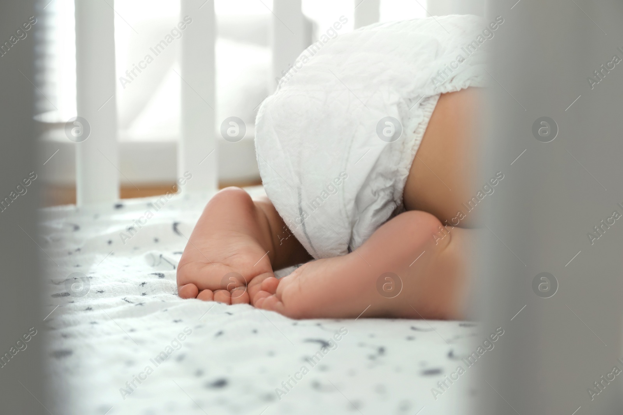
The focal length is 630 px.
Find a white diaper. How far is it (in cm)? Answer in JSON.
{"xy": [352, 124], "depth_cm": 43.9}
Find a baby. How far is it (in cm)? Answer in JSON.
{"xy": [356, 182], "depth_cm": 43.8}
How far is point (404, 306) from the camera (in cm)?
41.3
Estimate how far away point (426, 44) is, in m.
0.45
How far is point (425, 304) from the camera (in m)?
0.41
